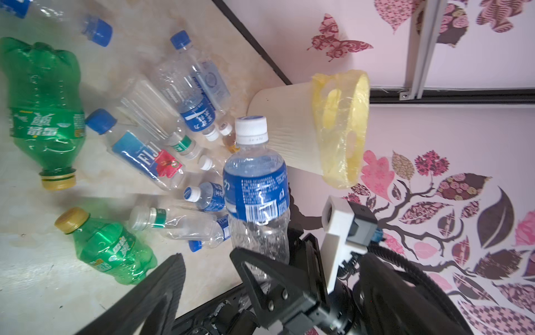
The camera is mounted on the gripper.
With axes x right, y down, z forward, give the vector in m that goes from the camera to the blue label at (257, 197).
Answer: [-0.012, 0.031, 0.168]
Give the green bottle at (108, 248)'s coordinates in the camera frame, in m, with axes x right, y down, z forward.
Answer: [-0.240, 0.123, 0.276]
